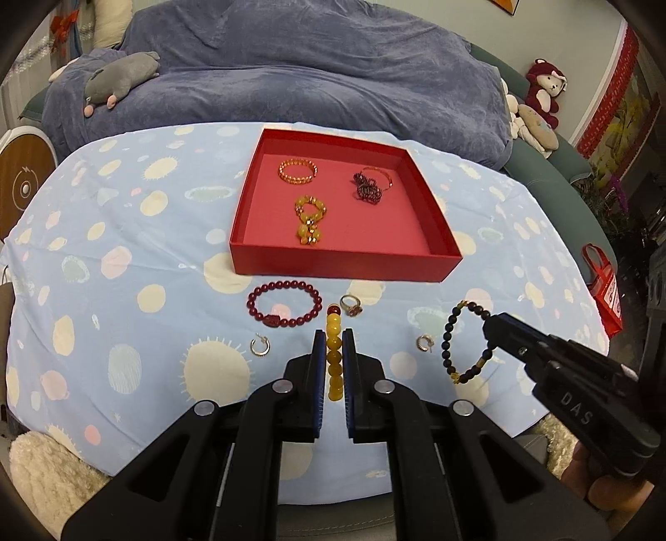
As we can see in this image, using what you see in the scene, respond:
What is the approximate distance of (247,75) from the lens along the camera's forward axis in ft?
2.519

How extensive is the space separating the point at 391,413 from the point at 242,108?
94.2 centimetres

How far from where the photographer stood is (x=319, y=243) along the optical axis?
291 millimetres

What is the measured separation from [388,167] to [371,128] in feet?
1.850

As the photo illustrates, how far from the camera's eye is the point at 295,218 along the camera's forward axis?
306 millimetres

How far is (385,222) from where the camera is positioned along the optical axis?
337 millimetres

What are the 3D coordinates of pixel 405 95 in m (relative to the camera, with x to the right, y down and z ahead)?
(0.326, -0.788, 0.927)

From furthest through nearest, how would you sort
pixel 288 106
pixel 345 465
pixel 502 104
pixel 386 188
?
pixel 502 104 → pixel 288 106 → pixel 386 188 → pixel 345 465

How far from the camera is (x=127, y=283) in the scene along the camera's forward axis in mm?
209

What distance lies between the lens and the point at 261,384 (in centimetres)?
19.3

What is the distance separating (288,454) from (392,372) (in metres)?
0.120

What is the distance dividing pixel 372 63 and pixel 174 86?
906mm

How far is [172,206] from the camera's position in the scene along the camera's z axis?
28.1 cm

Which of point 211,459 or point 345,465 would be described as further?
point 345,465

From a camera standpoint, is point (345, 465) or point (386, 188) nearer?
point (345, 465)

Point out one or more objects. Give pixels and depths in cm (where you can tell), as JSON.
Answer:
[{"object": "red tray", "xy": [333, 260], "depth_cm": 24.0}, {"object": "ring", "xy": [351, 306]}, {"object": "counter", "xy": [125, 258], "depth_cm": 22.4}, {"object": "dark red bracelet", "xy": [285, 304]}, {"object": "yellow bead bracelet", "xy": [334, 358]}]

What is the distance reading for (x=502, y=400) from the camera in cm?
21.7

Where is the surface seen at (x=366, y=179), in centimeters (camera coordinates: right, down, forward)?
(5.0, -13.5, 36.3)
